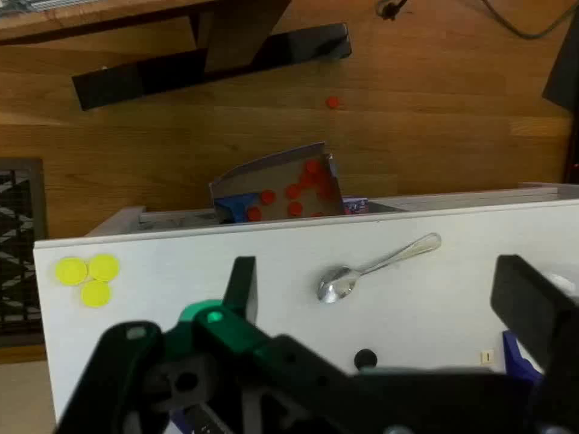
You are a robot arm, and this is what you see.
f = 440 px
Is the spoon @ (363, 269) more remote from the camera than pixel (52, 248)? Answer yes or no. yes
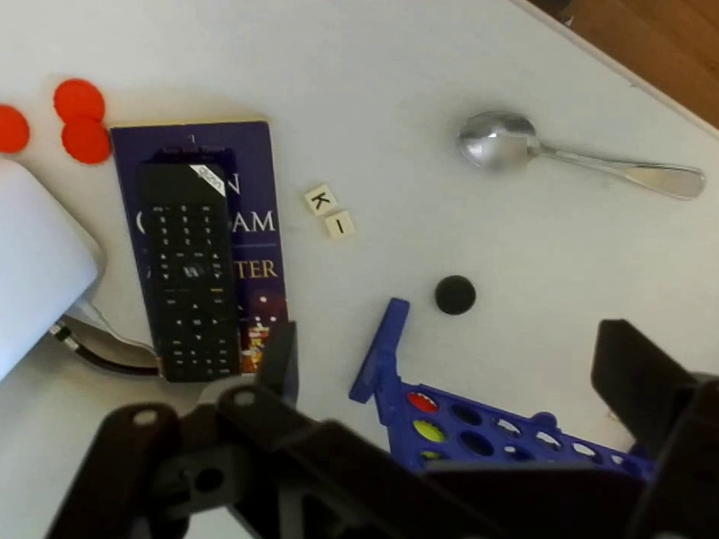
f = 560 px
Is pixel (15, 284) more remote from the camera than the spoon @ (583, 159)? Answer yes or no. no
